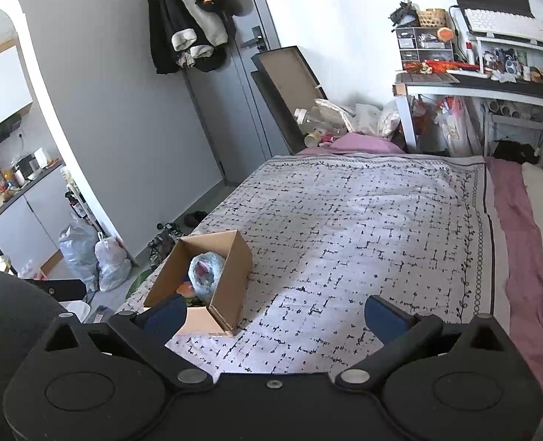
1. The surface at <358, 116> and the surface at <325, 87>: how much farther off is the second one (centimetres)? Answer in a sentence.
The depth offset of the surface at <325, 87> relative to the surface at <358, 116> is 24 cm.
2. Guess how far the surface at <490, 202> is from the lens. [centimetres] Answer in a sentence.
From the lens, the surface at <490, 202> is about 52 cm away.
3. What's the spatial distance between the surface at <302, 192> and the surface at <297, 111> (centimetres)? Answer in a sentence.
The actual distance between the surface at <302, 192> and the surface at <297, 111> is close to 48 cm.
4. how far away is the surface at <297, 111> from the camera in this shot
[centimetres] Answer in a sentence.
The surface at <297, 111> sits 109 cm from the camera.
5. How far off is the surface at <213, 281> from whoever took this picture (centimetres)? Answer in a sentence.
Along the camera's viewing axis, the surface at <213, 281> is 48 cm out.
